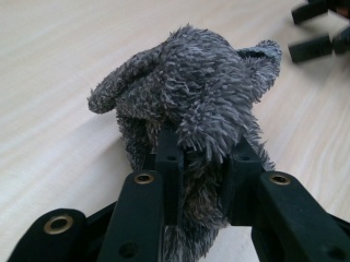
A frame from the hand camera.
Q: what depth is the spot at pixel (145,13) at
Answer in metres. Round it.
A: 0.29
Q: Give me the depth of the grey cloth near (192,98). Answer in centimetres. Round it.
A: 10
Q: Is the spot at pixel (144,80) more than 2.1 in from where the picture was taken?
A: Yes
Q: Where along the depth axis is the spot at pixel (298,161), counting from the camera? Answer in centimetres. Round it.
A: 20
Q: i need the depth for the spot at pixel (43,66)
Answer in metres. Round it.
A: 0.21
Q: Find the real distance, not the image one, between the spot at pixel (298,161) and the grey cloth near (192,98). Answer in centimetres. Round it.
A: 15
